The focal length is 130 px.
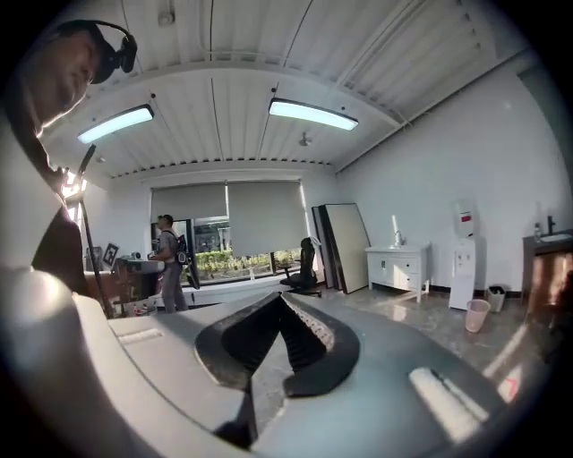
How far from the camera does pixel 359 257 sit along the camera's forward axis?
2597 millimetres

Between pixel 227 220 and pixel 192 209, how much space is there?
0.821 metres

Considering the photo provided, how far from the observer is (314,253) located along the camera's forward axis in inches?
90.73

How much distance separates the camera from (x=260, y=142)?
2251 mm

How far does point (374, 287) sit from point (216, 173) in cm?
407.5

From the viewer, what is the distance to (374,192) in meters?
2.514

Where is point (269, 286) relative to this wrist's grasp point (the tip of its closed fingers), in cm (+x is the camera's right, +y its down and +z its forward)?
(-27.5, 118.1, 253.6)

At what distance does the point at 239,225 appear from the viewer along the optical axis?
2846mm

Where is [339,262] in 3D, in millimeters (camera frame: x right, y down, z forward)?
(1121, 706, 2504)

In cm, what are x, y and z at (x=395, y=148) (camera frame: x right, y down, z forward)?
(207.7, -144.0, 187.1)

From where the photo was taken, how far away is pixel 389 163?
206.7cm

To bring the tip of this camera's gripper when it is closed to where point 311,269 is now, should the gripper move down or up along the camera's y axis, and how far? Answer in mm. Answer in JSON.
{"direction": "down", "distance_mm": 677}

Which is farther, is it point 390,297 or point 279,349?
point 390,297

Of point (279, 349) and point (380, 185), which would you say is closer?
point (279, 349)

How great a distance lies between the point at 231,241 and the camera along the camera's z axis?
2766 millimetres

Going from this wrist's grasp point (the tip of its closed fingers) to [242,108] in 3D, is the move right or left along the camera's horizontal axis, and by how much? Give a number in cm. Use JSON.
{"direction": "left", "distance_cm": 54.0}

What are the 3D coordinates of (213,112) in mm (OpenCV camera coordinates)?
(-936, -1552, 1389)

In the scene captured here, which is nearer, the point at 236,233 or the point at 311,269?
the point at 311,269

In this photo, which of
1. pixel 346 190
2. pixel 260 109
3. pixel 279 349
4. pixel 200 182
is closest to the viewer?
pixel 279 349

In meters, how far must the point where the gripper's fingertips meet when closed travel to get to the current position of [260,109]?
2.211

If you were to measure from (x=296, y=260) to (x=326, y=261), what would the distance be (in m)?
0.674

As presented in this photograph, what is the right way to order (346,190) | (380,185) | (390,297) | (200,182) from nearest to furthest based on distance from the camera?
(390,297) → (380,185) → (200,182) → (346,190)

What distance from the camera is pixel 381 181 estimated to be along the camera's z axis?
2.305 metres

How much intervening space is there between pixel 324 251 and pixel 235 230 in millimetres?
2002

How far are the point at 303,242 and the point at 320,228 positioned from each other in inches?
37.32

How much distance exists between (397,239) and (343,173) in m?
2.151

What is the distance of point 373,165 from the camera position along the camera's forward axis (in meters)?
2.412
